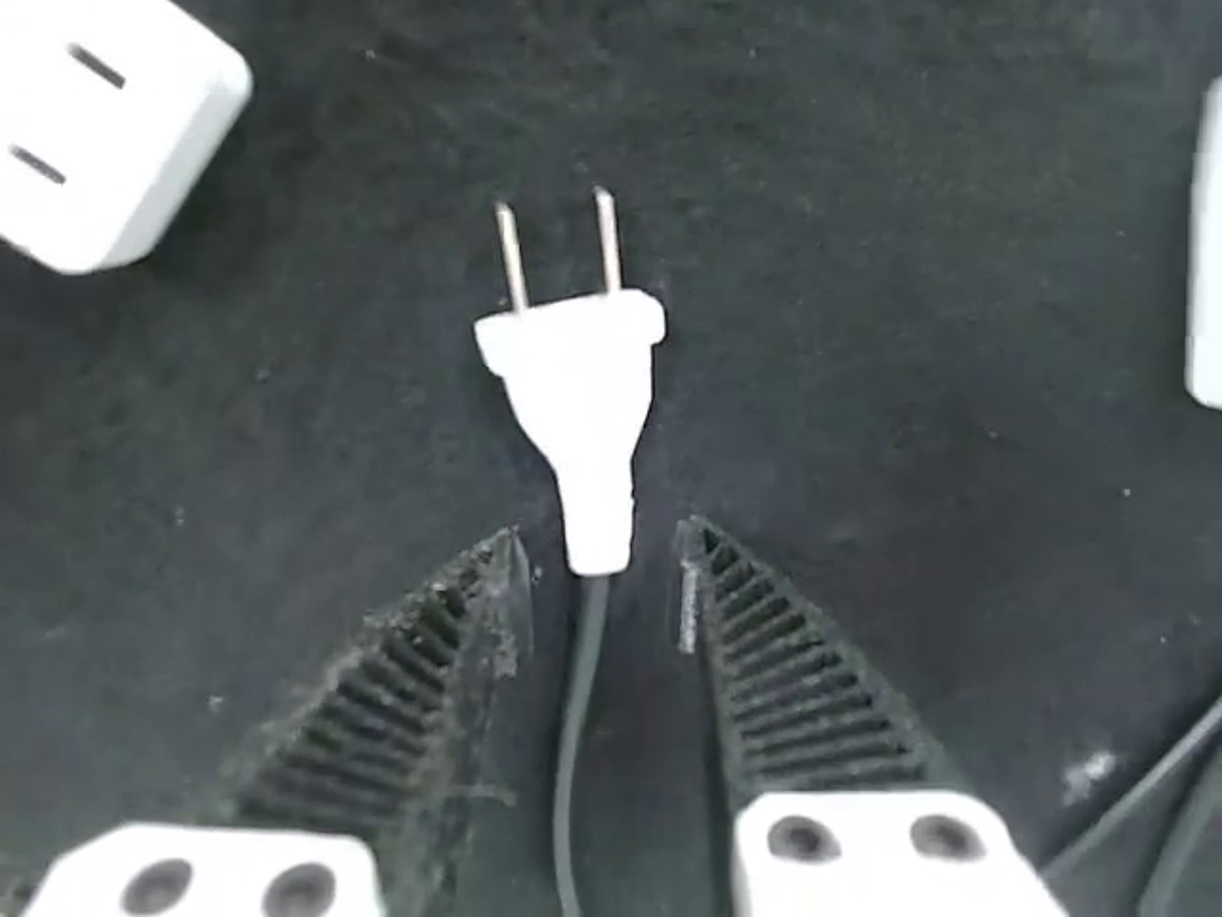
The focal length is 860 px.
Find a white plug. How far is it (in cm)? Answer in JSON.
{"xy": [569, 358], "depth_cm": 11.5}
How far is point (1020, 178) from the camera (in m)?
0.125
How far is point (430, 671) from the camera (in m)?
0.099
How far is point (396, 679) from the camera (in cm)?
9.7
